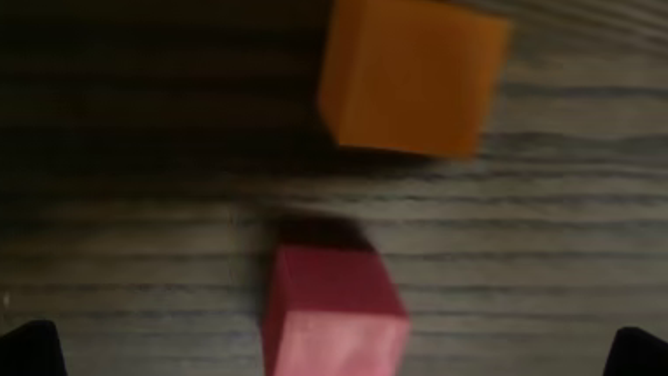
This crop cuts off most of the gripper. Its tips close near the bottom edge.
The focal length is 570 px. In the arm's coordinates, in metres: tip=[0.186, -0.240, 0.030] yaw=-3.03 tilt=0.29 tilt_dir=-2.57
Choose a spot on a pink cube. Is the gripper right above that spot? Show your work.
Pink cube: pixel (336, 319)
Where the gripper would land: (311, 307)
Gap right in the picture ≈ 0.005 m
Gap up in the picture ≈ -0.003 m
Picture right, in the arm's axes = (cos(yaw), sin(yaw)) = (cos(-3.03), sin(-3.03)) = (-0.994, -0.111)
Picture up, in the arm's axes = (-sin(yaw), cos(yaw)) = (0.111, -0.994)
Move = gap right · picture right + gap up · picture up = 0.005 · (-0.994, -0.111) + (-0.003) · (0.111, -0.994) = (-0.005, 0.002) m
Target = tip + move = (0.186, -0.240) + (-0.005, 0.002) = (0.181, -0.238) m
Length of the move = √((-0.005)² + 0.002²) = 0.005 m
Lined up (within 0.02 m)? 0.005 < 0.02, so yes
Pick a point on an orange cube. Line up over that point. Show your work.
Orange cube: pixel (415, 48)
Where the gripper would land: (311, 307)
Gap right in the picture ≈ 0.018 m
Gap up in the picture ≈ 0.050 m
Picture right, in the arm's axes = (cos(yaw), sin(yaw)) = (cos(-3.03), sin(-3.03)) = (-0.994, -0.111)
Picture up, in the arm's axes = (-sin(yaw), cos(yaw)) = (0.111, -0.994)
Move = gap right · picture right + gap up · picture up = 0.018 · (-0.994, -0.111) + 0.050 · (0.111, -0.994) = (-0.012, -0.052) m
Target = tip + move = (0.186, -0.240) + (-0.012, -0.052) = (0.174, -0.292) m
Length of the move = √((-0.012)² + (-0.052)²) = 0.053 m
Already lined up (within 0.02 m)? 0.053 ≥ 0.02, so no
